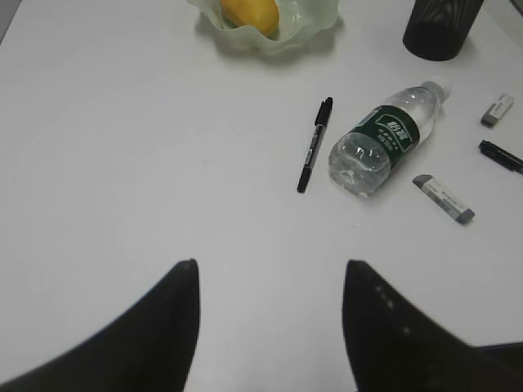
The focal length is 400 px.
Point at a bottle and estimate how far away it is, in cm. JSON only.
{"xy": [364, 158], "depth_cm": 38.0}
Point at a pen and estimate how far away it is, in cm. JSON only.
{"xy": [322, 118], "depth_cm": 45.9}
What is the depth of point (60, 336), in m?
0.326
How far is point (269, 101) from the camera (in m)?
0.488
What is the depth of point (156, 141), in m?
0.448
